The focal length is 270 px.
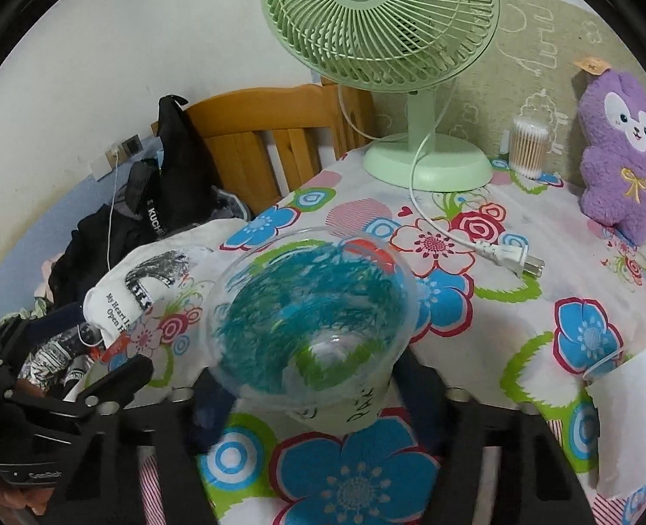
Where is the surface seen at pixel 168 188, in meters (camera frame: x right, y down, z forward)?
(-0.431, -0.212, 0.634)

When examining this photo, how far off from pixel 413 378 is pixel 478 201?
8.86 inches

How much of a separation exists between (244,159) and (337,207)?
0.514 meters

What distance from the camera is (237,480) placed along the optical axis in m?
0.096

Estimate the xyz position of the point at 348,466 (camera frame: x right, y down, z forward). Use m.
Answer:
(0.012, 0.096, 0.098)

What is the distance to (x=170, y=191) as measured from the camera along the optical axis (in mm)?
640

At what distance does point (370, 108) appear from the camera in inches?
15.44

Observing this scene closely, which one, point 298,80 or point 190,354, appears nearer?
point 190,354

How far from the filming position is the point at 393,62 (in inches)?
6.80

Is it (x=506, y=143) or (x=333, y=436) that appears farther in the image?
(x=506, y=143)

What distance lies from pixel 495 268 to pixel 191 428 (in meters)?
0.207

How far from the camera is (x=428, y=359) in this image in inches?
5.20

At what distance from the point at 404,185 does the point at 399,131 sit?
19.8cm

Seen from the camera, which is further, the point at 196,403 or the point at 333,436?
the point at 333,436

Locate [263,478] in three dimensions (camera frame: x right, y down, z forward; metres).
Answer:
(-0.030, 0.107, 0.097)

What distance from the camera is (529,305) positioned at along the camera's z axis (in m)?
0.140

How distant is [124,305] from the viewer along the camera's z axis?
12.34 inches

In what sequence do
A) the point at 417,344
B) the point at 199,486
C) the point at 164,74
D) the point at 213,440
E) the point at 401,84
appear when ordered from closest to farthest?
1. the point at 199,486
2. the point at 213,440
3. the point at 417,344
4. the point at 401,84
5. the point at 164,74

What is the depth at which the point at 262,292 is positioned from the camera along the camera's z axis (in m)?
0.112

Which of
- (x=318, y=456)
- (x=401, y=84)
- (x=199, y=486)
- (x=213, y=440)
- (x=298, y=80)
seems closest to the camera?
(x=199, y=486)

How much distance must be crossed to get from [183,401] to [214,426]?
1.3cm

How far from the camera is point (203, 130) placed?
26.25 inches

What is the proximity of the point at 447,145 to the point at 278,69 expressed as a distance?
39.1cm
